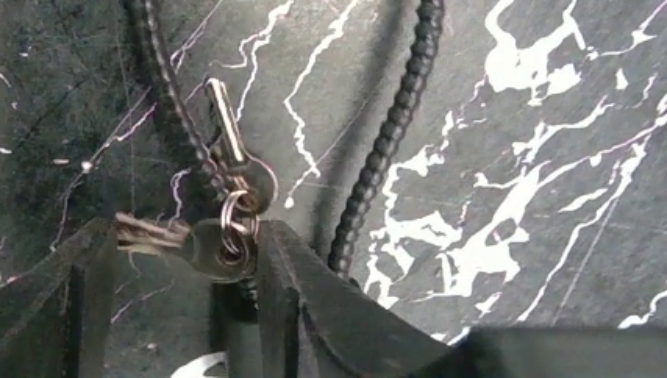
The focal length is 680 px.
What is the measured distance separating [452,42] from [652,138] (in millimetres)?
64

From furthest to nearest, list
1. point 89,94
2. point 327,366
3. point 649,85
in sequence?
point 649,85 > point 89,94 > point 327,366

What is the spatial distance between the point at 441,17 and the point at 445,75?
1.6cm

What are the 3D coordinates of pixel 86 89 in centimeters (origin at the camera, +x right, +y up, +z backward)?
(-5.1, 2.1, -13.4)

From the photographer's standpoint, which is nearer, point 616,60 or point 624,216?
point 616,60

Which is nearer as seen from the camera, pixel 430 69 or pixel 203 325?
pixel 430 69

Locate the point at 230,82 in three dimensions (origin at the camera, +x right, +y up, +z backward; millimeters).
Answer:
(-22, 23, -143)

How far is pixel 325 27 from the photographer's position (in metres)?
0.144

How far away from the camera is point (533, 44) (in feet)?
0.529

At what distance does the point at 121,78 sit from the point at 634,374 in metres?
0.119

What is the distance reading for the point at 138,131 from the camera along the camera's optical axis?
14.1 centimetres

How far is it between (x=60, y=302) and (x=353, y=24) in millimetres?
85

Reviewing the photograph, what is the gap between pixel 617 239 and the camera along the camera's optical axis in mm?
198

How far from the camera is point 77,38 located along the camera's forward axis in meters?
0.128

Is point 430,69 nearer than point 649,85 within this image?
Yes

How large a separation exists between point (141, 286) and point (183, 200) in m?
0.025

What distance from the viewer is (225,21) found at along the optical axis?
0.447 feet

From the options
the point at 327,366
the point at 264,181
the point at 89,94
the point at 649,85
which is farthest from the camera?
the point at 649,85

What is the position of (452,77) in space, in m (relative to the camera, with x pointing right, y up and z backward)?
(0.026, 0.025, -0.159)

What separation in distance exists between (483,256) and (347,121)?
2.26 inches

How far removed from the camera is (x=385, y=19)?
0.147 meters

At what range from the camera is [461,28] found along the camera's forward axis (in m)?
0.154

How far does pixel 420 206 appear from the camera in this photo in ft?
0.568
